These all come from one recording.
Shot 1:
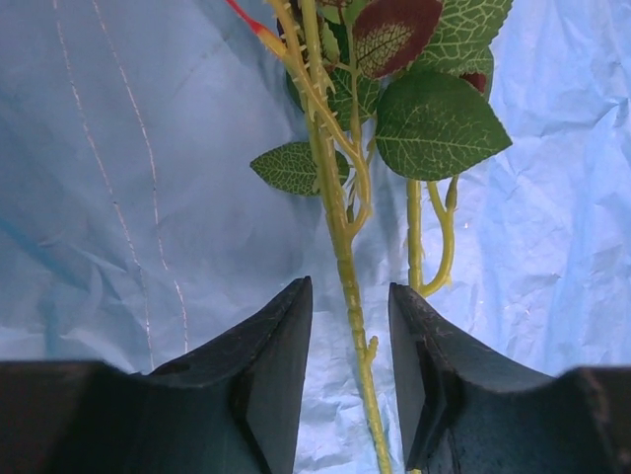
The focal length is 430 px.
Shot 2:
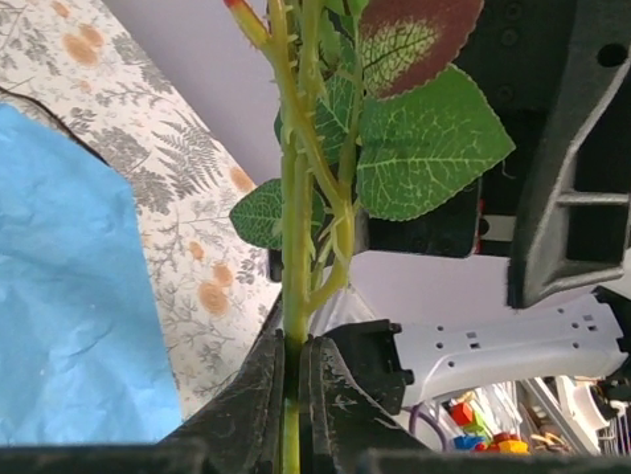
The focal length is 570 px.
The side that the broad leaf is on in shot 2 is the right.
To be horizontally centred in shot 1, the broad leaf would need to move left.
